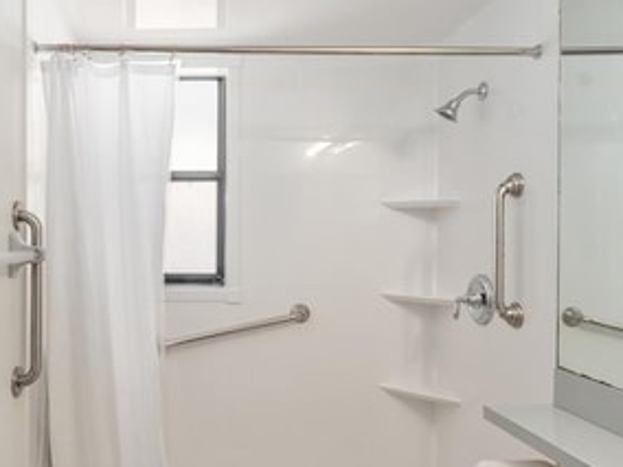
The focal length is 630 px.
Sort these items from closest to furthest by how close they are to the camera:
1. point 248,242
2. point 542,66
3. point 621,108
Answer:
point 621,108 → point 542,66 → point 248,242

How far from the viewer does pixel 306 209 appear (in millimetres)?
2656

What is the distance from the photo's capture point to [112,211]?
1809 mm

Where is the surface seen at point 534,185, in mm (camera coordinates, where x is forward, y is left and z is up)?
(1967, -607, 137)

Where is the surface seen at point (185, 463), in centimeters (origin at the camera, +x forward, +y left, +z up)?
(255, 53, -96)

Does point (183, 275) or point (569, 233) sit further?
point (183, 275)

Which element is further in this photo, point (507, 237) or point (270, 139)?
point (270, 139)

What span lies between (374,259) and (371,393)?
549 millimetres

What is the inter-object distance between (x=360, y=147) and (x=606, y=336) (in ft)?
4.29

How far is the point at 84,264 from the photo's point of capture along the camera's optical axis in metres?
1.76

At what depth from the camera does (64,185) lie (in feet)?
5.80

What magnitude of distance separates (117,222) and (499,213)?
44.9 inches

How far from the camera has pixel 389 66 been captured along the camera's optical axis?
2.72 meters

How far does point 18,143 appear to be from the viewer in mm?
1606

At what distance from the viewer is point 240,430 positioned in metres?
2.60

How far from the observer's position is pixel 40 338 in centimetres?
162

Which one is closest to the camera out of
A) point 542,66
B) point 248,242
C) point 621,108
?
point 621,108

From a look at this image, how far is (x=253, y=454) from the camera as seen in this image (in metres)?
2.61

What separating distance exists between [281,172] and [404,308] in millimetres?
750

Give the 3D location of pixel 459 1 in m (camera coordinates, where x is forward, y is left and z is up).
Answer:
(2.22, -0.46, 0.76)

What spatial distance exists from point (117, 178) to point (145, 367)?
0.58 metres

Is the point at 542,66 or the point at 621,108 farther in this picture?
the point at 542,66

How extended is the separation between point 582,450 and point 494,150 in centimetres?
105
